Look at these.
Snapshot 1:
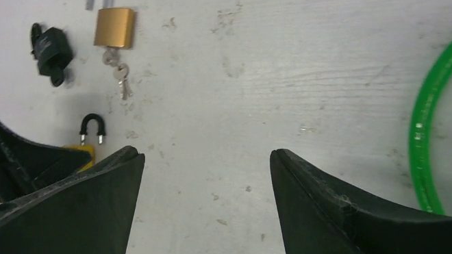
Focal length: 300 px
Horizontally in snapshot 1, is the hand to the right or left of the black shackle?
Right
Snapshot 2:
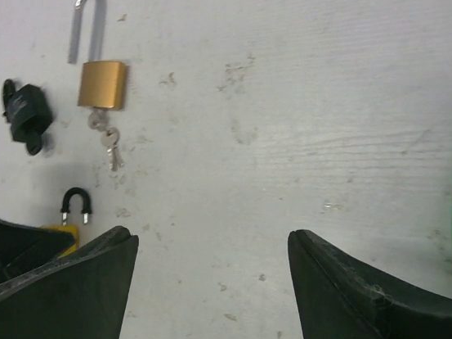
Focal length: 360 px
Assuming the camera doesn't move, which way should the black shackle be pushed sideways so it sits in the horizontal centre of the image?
Right
